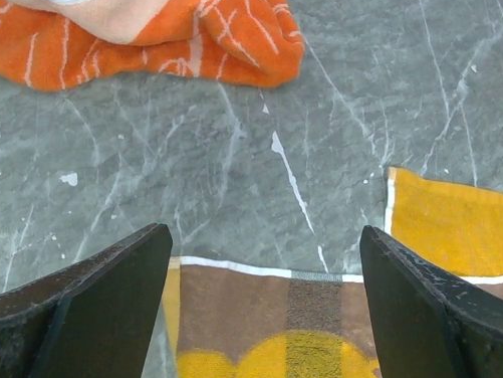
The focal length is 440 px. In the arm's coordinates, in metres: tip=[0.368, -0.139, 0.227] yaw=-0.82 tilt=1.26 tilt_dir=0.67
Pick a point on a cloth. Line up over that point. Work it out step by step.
Cloth: pixel (58, 10)
Spot straight below the gripper: (207, 295)
Offset right in the image: about -0.131 m
Offset up in the image: about 0.199 m
Image right, in the arm's axes = (cos(yaw), sin(yaw)) = (cos(-0.82), sin(-0.82)) = (0.682, -0.731)
Image up, in the arm's axes = (-sin(yaw), cos(yaw)) = (0.731, 0.682)
Move = offset right * image right + offset up * image up = -0.131 * (0.682, -0.731) + 0.199 * (0.731, 0.682) = (0.056, 0.231) m
Target = tip + move = (0.368, -0.139) + (0.056, 0.231) = (0.424, 0.092) m
Distance to move = sqrt(0.056^2 + 0.231^2) = 0.238 m
Lined up before the move (within 0.02 m)? 0.238 >= 0.02, so no
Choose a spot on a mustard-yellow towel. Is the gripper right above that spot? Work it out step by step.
Mustard-yellow towel: pixel (493, 236)
Spot straight below the gripper: (207, 295)
Offset right in the image: about 0.276 m
Offset up in the image: about 0.065 m
Image right, in the arm's axes = (cos(yaw), sin(yaw)) = (cos(-0.82), sin(-0.82)) = (0.682, -0.731)
Image up, in the arm's axes = (-sin(yaw), cos(yaw)) = (0.731, 0.682)
Move = offset right * image right + offset up * image up = 0.276 * (0.682, -0.731) + 0.065 * (0.731, 0.682) = (0.236, -0.157) m
Target = tip + move = (0.368, -0.139) + (0.236, -0.157) = (0.604, -0.296) m
Distance to move = sqrt(0.236^2 + (-0.157)^2) = 0.283 m
Lined up (within 0.02 m)? 0.283 >= 0.02, so no
